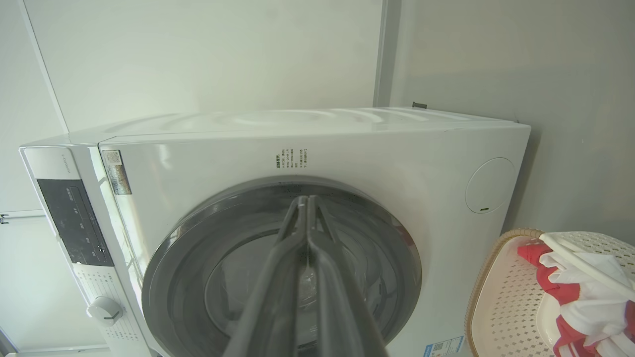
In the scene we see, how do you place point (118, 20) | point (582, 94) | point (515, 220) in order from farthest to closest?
point (118, 20), point (515, 220), point (582, 94)

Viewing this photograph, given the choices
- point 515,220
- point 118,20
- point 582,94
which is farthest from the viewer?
point 118,20

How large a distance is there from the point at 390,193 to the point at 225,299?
38.3cm

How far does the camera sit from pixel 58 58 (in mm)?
771

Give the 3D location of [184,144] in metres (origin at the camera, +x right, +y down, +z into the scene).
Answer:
(-0.196, -0.077, 0.355)

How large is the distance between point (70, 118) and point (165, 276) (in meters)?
0.91

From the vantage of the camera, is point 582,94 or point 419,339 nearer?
point 582,94

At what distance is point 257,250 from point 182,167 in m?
0.18

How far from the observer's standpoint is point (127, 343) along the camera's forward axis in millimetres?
517

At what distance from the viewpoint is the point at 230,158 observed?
373 mm

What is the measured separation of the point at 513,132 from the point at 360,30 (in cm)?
71.5

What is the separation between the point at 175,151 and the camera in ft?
1.17

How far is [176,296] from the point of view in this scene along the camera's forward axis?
1.365 ft

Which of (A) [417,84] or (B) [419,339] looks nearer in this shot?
(B) [419,339]

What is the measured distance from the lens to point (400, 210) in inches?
18.05

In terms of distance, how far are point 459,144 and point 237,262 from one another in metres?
0.46

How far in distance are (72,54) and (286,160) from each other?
967 millimetres

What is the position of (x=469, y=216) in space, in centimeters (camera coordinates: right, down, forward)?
(31.4, 4.2, 49.8)

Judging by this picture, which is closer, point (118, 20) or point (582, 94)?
point (582, 94)

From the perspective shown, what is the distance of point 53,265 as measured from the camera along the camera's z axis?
0.94m

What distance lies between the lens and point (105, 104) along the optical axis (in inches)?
33.84

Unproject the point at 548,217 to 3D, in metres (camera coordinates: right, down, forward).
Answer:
(0.443, 0.040, 0.449)

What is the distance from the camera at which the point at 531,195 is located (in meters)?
0.48
